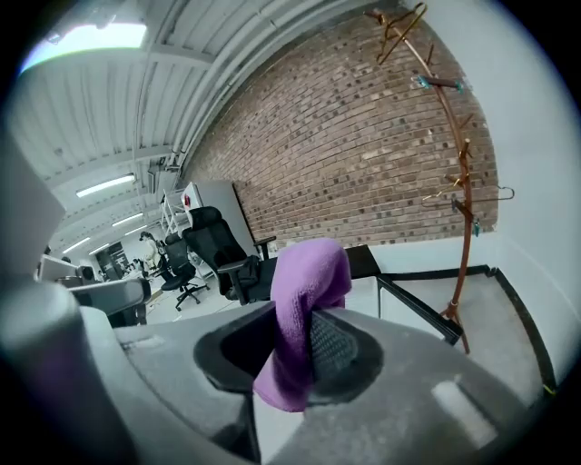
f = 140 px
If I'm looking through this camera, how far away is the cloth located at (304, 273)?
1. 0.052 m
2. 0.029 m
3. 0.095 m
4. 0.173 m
3
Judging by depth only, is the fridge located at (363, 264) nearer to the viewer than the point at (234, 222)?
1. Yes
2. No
1
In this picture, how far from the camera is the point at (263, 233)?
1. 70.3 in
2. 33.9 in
1
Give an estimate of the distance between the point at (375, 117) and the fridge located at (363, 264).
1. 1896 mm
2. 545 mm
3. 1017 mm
3
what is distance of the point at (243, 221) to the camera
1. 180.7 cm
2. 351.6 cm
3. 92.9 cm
1
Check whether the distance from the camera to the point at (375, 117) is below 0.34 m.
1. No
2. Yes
1
